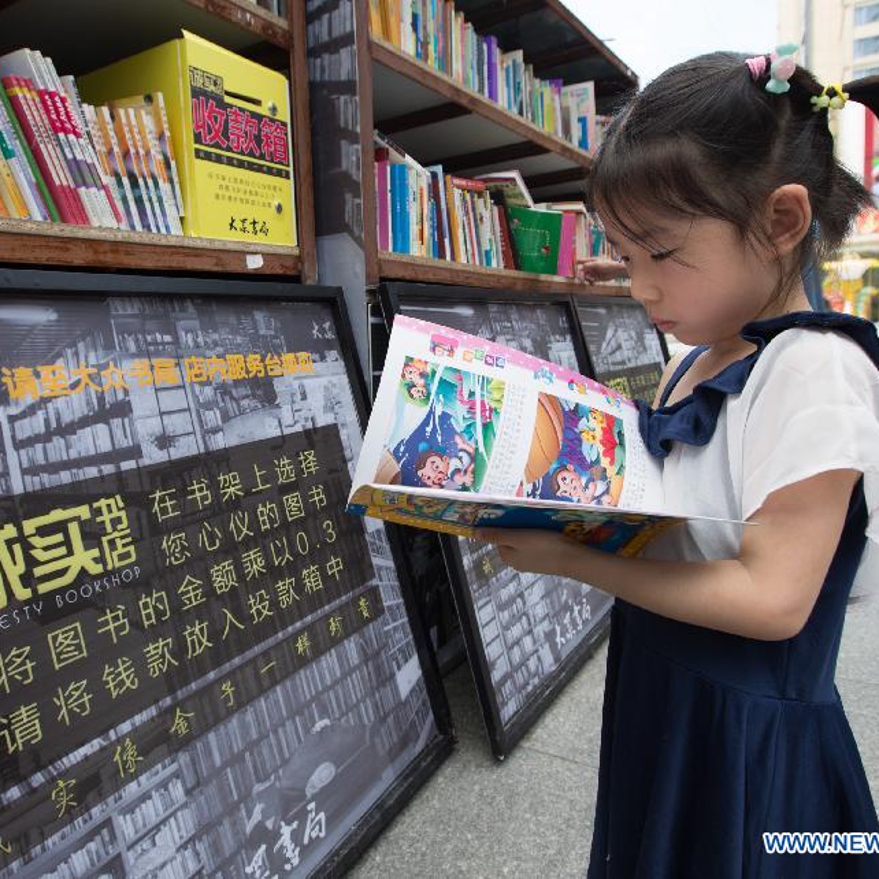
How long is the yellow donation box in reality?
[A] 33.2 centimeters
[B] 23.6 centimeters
[A]
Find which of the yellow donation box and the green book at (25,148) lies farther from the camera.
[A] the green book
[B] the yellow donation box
[B]
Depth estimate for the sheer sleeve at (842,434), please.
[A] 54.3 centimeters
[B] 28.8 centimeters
[A]
